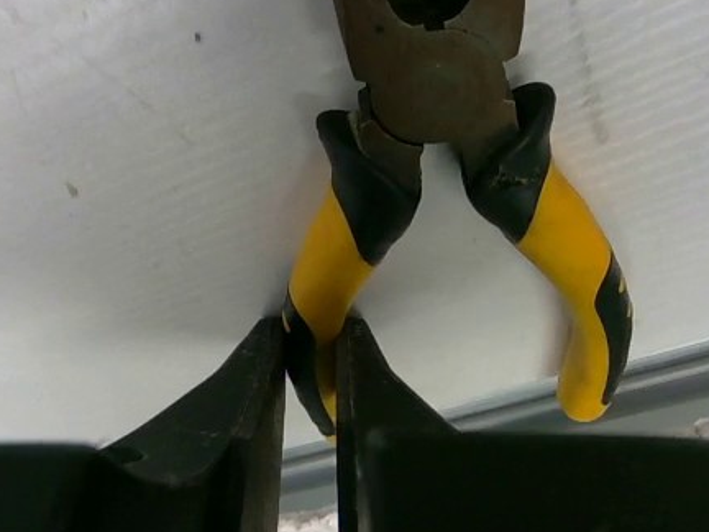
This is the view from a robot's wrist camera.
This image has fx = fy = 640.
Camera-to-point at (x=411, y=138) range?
Maybe 0.096 meters.
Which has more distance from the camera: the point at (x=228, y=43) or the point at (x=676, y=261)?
I'd go with the point at (x=676, y=261).
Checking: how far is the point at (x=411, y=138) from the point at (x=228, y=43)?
I get 0.030 meters.
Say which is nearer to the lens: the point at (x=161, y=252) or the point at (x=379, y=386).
That's the point at (x=379, y=386).
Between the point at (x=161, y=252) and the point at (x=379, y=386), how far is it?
Looks like 0.053 meters.
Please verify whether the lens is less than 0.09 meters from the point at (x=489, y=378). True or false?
false
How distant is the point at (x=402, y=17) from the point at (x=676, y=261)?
About 0.084 meters, straight-line.
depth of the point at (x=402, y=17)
Estimated at 0.085 meters.
